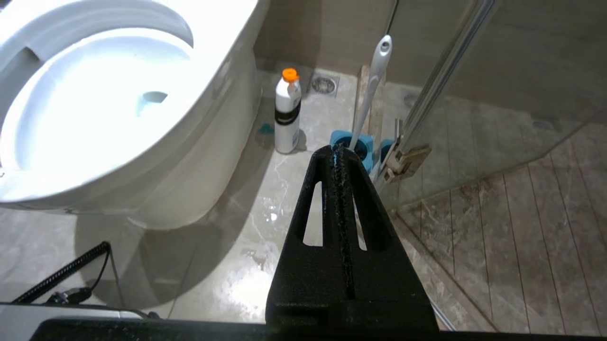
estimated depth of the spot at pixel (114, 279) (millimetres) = 686
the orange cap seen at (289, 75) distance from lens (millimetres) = 668
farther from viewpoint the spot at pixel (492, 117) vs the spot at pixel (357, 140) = spot at pixel (357, 140)
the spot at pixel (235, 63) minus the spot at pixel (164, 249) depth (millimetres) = -188
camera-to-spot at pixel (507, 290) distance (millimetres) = 688
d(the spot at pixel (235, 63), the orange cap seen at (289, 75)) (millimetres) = 160
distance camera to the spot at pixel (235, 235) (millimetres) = 746
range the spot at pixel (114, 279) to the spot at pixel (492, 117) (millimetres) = 824
